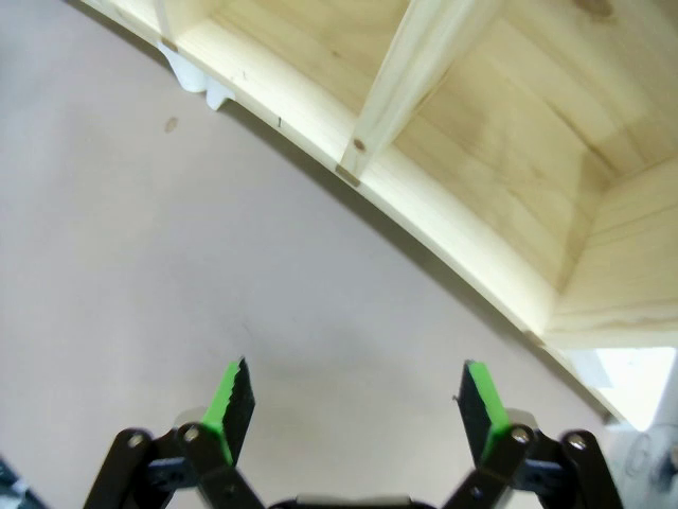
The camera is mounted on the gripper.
Question: Estimate, in the real 3D scene, the distance from the shelf located at (424, 138) to the spot at (129, 328). Give it in mm. Digits only.
Answer: 277

Question: Estimate, in the real 3D scene, the distance from the spot at (314, 469) to the spot at (208, 285). Give it in mm. Digits only.
Answer: 174

Question: Estimate, in the real 3D scene, the distance from the spot at (494, 190) to the spot at (316, 406). Give it in mm. Digits only.
Answer: 222

Question: Estimate, in the real 3D scene, the distance from the spot at (376, 347) to the spot at (61, 248). Give it in mm. Digits only.
Answer: 290

Question: 600 mm: is the shelf located at (424, 138) farther than that from the camera?
Answer: no

Question: Please tell me the depth of the spot at (208, 285) as seen from the camera. Give it in mm. Digits only.
Answer: 297

Question: Depth estimate for the spot at (314, 469), please. Give it in mm. Digits only.
Answer: 286

